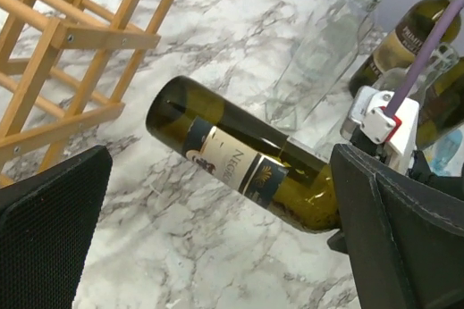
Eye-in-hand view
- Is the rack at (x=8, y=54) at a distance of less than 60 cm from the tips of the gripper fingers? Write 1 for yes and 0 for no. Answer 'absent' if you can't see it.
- 1
